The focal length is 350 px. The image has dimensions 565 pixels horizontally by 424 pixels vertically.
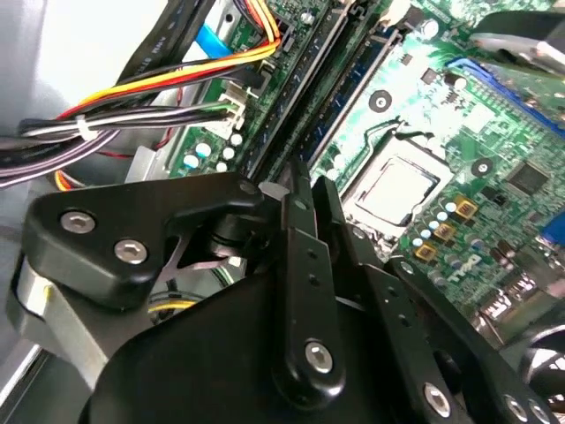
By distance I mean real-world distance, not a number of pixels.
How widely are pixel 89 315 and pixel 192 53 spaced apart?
0.106 metres

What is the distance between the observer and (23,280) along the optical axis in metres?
0.074

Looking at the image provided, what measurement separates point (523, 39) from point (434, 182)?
0.311ft

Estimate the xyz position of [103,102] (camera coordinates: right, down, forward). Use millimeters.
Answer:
(-64, -39, 126)

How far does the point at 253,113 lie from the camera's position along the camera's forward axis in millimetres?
174

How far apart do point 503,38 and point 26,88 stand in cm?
22.8

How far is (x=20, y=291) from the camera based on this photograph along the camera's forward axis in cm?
7.6

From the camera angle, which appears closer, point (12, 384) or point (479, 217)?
point (479, 217)

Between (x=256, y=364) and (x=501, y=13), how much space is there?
147 millimetres

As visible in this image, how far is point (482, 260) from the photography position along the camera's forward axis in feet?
0.774

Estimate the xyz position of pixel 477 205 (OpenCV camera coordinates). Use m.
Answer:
(0.120, -0.003, 0.212)

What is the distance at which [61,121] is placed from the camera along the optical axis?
12.4cm

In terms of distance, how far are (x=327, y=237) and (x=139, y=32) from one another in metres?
0.141

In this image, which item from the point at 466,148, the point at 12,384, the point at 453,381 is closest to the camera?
the point at 453,381

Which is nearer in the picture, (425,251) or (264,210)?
(264,210)

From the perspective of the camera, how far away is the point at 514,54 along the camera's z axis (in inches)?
5.01

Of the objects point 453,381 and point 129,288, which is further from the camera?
point 453,381

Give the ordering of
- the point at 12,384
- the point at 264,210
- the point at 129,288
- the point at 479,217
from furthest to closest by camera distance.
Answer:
the point at 12,384 → the point at 479,217 → the point at 264,210 → the point at 129,288

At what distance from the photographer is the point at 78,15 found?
0.172 metres

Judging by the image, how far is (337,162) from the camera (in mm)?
195

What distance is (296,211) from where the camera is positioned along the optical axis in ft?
0.366

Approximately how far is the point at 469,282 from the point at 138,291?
0.794 feet

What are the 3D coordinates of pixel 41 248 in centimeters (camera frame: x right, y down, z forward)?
(-4.7, 0.8, 6.7)
